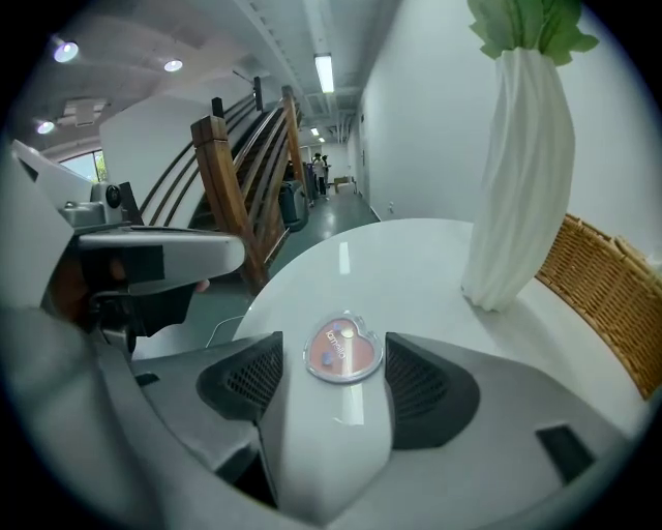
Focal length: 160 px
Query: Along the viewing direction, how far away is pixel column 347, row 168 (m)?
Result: Its depth is about 4.423 m.
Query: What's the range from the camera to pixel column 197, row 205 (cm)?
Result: The camera is 106.1 cm from pixel column 197, row 205.
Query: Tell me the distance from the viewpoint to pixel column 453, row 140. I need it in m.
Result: About 0.516 m from the camera.
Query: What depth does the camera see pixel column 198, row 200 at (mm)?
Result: The camera is 1051 mm from pixel column 198, row 200.
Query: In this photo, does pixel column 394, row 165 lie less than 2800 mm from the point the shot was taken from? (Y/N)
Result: Y
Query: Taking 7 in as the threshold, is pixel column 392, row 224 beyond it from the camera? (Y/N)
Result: Y
